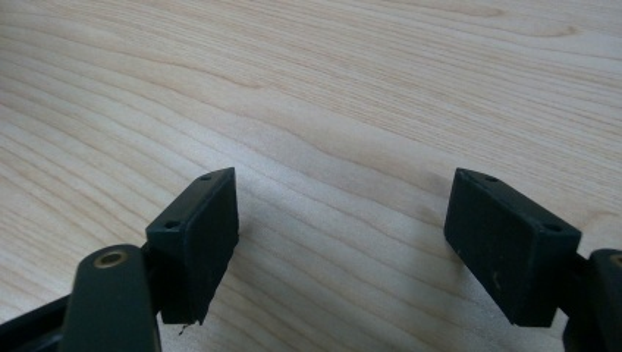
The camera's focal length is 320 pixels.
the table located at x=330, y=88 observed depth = 5.5 inches
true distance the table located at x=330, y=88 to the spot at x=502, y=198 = 3.4 inches
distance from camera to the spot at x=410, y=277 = 3.9 inches
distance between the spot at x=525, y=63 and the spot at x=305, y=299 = 5.5 inches
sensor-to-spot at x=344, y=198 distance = 4.5 inches
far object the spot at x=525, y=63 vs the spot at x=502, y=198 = The spot at x=525, y=63
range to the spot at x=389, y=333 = 3.6 inches
